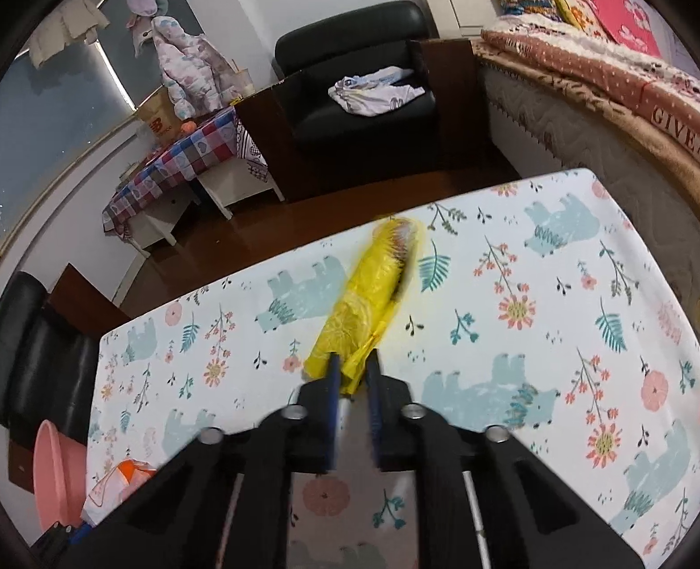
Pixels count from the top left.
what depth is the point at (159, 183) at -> around 1128 mm
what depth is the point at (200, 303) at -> around 193 mm
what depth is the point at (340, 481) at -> around 101 mm
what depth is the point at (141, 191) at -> around 1150 mm
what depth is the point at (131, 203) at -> around 1203 mm
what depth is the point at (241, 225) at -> around 1303 mm
